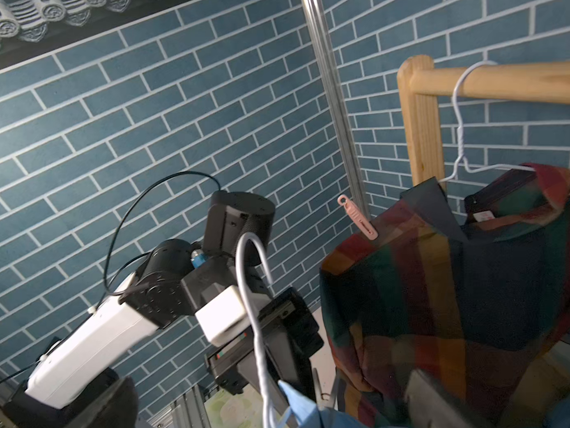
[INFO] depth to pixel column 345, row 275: 40.2 centimeters
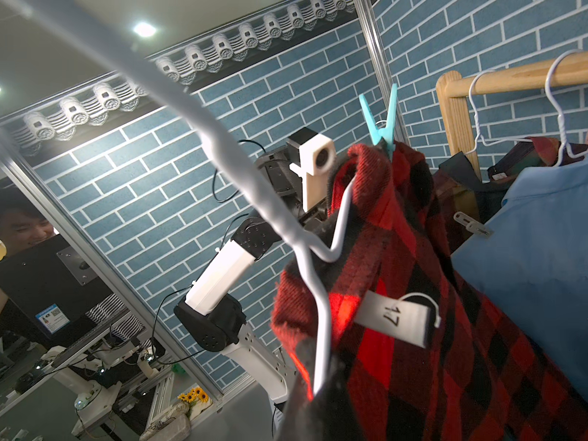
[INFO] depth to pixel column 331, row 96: 80.2 centimeters
